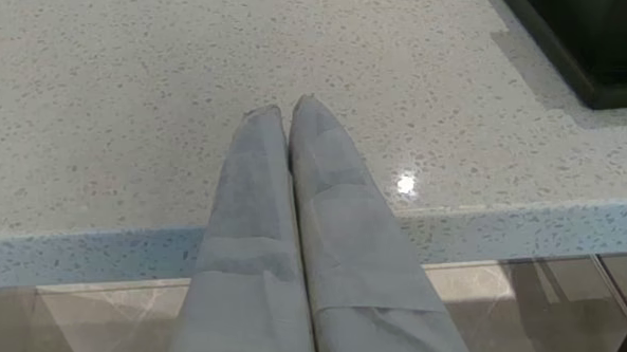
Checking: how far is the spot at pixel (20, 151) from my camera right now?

The spot at pixel (20, 151) sits about 334 millimeters away.

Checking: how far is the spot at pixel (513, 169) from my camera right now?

The spot at pixel (513, 169) sits about 356 millimeters away.

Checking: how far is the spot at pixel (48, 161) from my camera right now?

The spot at pixel (48, 161) sits about 330 millimeters away.

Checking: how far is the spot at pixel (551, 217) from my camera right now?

The spot at pixel (551, 217) sits about 341 millimeters away.

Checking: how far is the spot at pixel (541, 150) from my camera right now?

The spot at pixel (541, 150) sits about 369 millimeters away.

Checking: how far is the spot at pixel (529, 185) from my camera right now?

The spot at pixel (529, 185) sits about 348 millimeters away.

